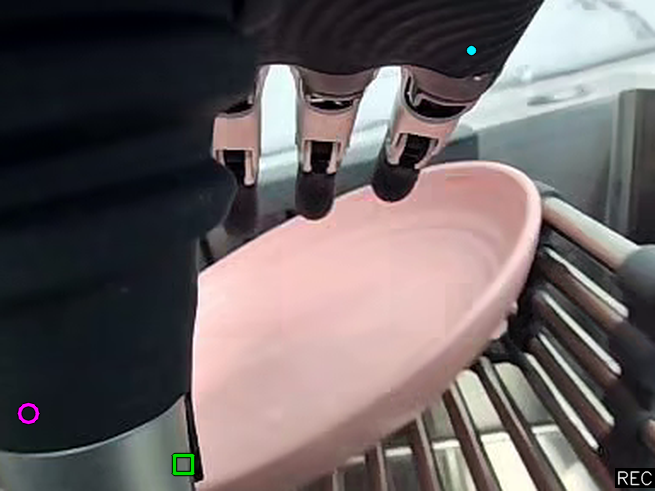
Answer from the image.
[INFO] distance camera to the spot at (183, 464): 6.0 cm.
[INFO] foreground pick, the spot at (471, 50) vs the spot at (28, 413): The spot at (28, 413).
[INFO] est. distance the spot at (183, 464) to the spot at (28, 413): 2.0 cm.
